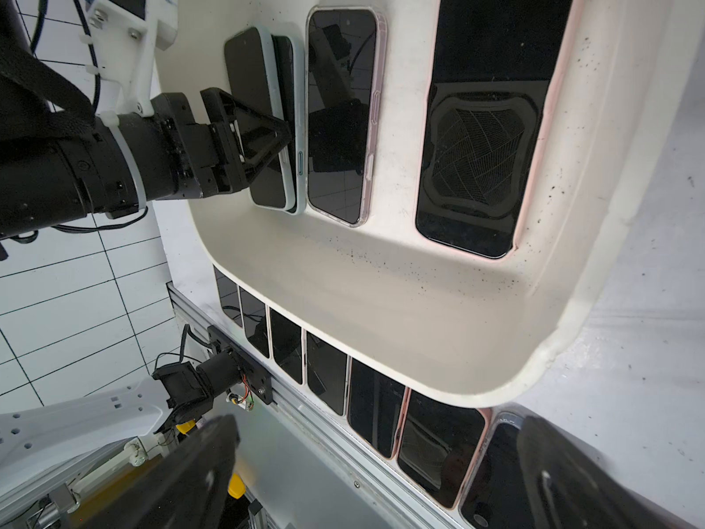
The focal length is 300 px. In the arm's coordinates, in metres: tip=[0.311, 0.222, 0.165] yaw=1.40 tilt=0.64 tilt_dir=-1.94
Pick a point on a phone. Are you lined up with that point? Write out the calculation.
Phone: at (346, 31)
Spot straight below the gripper: (506, 281)
Offset right in the image: about -0.132 m
Offset up in the image: about 0.157 m
Image right, in the arm's axes = (cos(yaw), sin(yaw)) = (cos(1.40), sin(1.40)) = (0.170, 0.985)
Image up, in the arm's axes = (-sin(yaw), cos(yaw)) = (-0.985, 0.170)
Move = offset right * image right + offset up * image up = -0.132 * (0.170, 0.985) + 0.157 * (-0.985, 0.170) = (-0.177, -0.103) m
Goal = tip + move = (0.311, 0.222) + (-0.177, -0.103) = (0.134, 0.119) m
Length of the move = sqrt((-0.177)^2 + (-0.103)^2) = 0.205 m
Lined up (within 0.02 m)? 0.205 >= 0.02, so no
